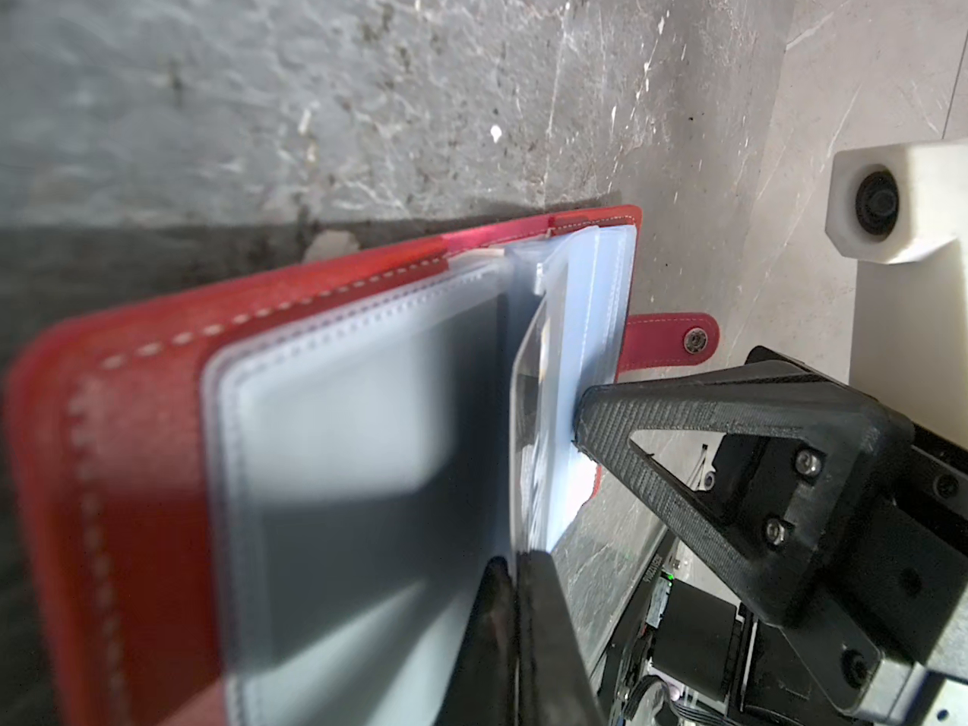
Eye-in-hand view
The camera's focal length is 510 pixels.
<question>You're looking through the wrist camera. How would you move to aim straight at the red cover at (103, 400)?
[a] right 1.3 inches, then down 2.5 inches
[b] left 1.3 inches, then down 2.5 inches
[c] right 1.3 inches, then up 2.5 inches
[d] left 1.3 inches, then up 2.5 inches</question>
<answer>[d] left 1.3 inches, then up 2.5 inches</answer>
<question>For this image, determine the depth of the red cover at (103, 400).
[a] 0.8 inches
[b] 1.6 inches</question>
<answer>[b] 1.6 inches</answer>
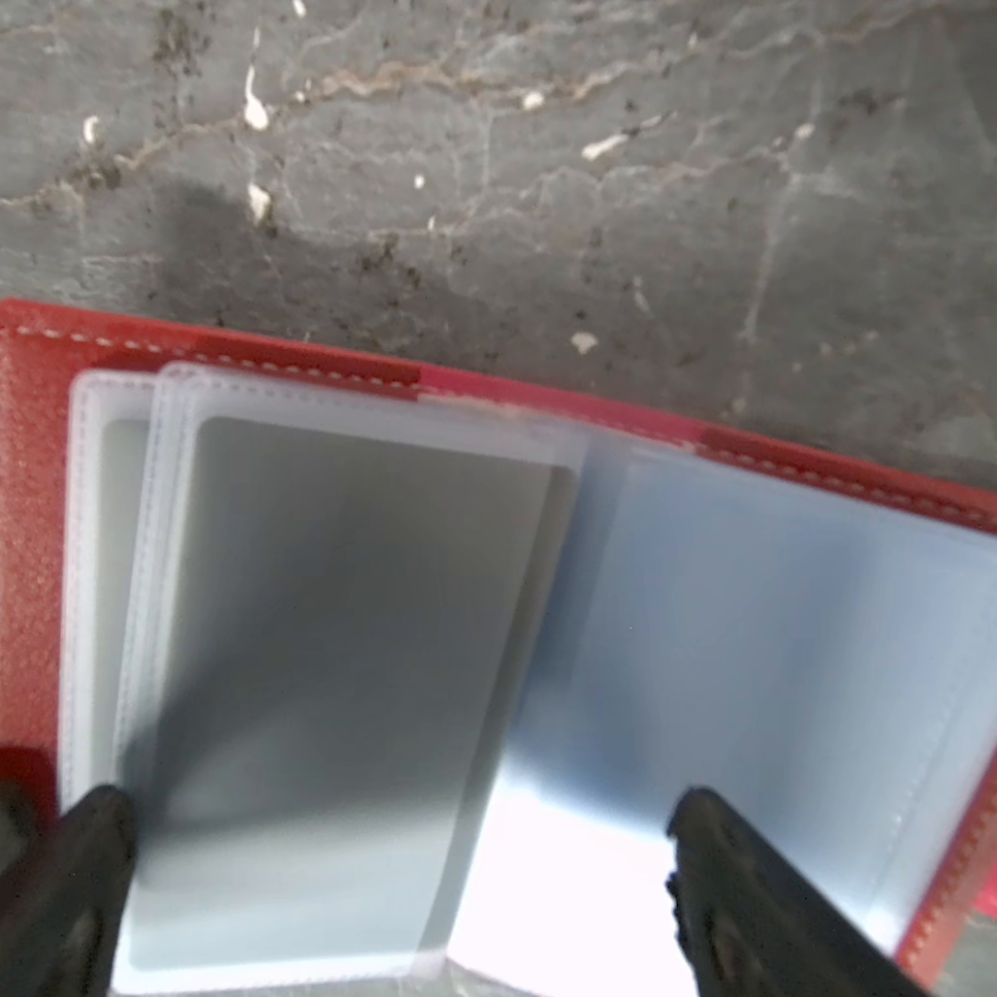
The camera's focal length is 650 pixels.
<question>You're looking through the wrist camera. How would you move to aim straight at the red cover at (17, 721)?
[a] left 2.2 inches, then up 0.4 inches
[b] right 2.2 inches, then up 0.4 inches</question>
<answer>[a] left 2.2 inches, then up 0.4 inches</answer>
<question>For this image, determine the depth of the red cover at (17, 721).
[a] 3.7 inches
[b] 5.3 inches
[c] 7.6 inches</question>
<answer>[a] 3.7 inches</answer>
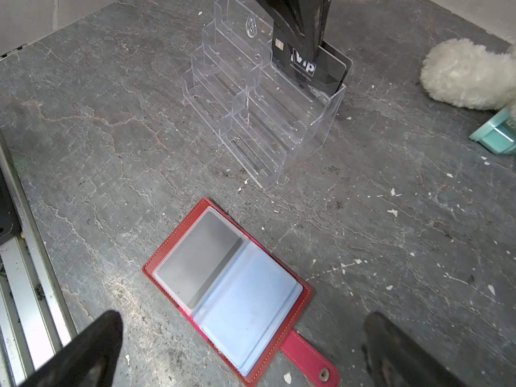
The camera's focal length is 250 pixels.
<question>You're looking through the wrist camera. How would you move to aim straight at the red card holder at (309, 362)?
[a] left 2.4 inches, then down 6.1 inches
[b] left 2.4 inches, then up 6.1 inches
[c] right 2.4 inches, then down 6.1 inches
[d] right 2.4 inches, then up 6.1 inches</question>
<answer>[c] right 2.4 inches, then down 6.1 inches</answer>
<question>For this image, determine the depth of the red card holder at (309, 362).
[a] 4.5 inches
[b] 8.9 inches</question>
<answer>[b] 8.9 inches</answer>
